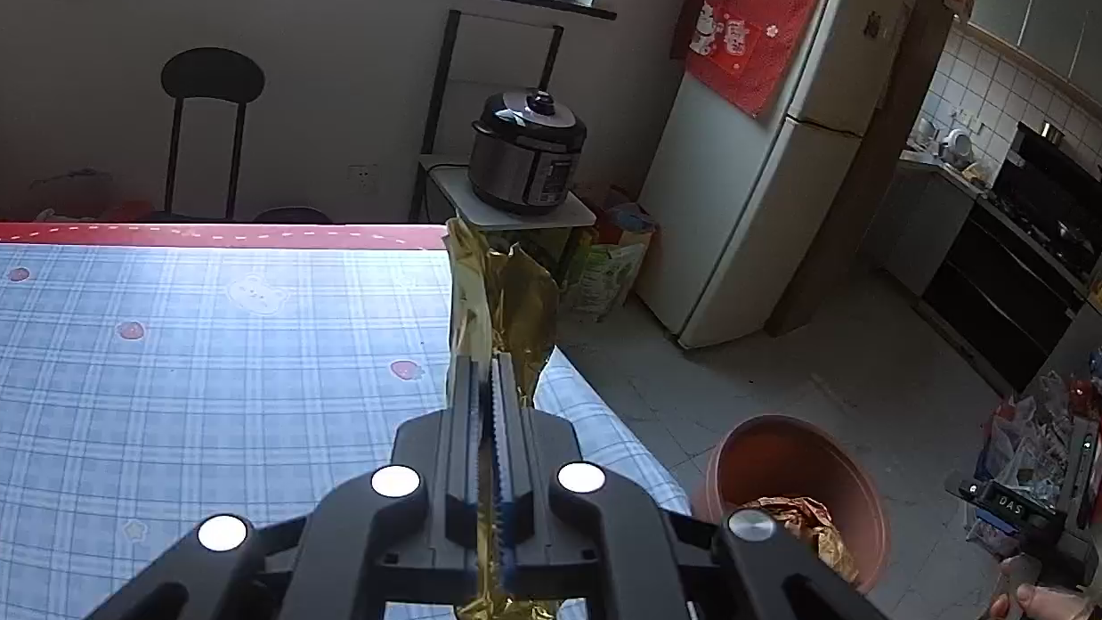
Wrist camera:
> will need to grip the pressure cooker, how wide is it
Use centimeters.
approximately 25.7 centimetres
> Judging from the image, how far is the blue plaid cloth at (222, 373) from the gold wrapper at (806, 518), in centimeters?
approximately 61.8 centimetres
> Please compare the round red-brown trash bin and the pressure cooker and say which is nearer to the camera.
the round red-brown trash bin
